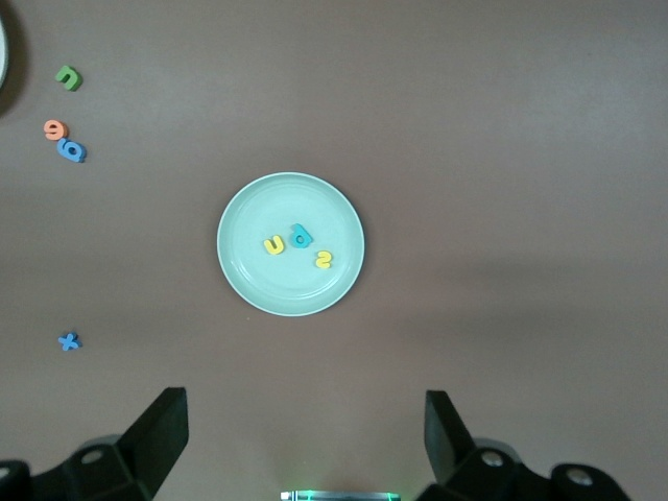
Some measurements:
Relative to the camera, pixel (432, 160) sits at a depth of 21.5 inches.
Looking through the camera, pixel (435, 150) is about 21.4 inches away.
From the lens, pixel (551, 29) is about 20.1 inches away.
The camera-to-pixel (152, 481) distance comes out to 4.8 inches.
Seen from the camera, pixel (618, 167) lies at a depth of 21.5 inches.
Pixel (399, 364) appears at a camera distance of 24.0 inches.
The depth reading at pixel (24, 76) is 20.7 inches.
